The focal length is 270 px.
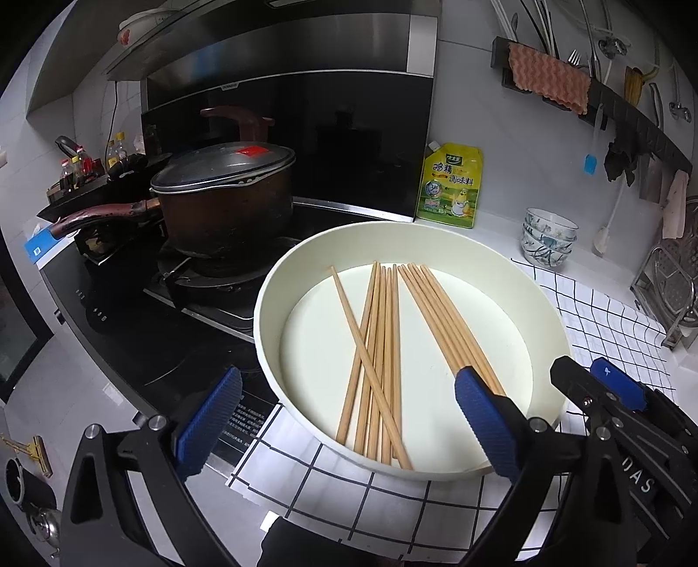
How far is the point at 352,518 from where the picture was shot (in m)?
0.14

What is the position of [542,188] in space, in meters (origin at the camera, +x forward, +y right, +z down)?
(0.437, 0.420, -0.227)

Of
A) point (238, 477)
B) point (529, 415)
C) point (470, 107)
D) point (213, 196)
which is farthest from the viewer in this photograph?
point (470, 107)

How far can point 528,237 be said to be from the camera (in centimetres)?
41.4

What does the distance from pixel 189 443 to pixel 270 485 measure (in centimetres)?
13.9

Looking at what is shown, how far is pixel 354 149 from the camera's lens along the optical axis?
1.539 ft

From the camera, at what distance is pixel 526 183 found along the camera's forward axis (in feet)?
1.47

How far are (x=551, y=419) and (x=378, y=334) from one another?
0.18m

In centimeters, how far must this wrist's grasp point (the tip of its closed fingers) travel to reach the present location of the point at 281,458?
11.8

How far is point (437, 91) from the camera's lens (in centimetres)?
40.9

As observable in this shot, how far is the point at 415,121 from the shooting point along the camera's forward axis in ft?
1.30

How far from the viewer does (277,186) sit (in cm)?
28.4

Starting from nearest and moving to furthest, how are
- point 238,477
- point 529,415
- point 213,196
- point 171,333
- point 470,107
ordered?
point 238,477 → point 529,415 → point 213,196 → point 171,333 → point 470,107

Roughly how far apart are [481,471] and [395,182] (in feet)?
1.61

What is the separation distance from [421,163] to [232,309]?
40.4 centimetres

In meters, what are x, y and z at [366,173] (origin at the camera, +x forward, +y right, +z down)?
(0.494, 0.035, -0.236)

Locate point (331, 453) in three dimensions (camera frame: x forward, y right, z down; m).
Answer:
(0.186, -0.014, 0.128)

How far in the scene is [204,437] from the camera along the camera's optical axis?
7.0cm

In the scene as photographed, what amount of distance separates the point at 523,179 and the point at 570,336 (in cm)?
34.6

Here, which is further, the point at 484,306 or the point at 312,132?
the point at 312,132

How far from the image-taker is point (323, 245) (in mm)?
297

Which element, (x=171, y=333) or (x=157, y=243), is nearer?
(x=171, y=333)

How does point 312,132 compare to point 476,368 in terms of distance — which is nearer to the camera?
point 476,368

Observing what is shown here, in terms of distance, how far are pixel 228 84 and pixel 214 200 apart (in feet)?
1.51

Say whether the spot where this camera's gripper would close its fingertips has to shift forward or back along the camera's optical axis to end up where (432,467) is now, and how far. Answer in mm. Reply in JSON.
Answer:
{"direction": "forward", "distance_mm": 30}

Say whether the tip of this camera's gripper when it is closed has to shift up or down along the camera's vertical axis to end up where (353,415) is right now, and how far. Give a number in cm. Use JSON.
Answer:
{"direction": "down", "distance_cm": 6.1}

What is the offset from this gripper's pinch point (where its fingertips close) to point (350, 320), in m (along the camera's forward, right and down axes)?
(0.139, 0.002, -0.007)
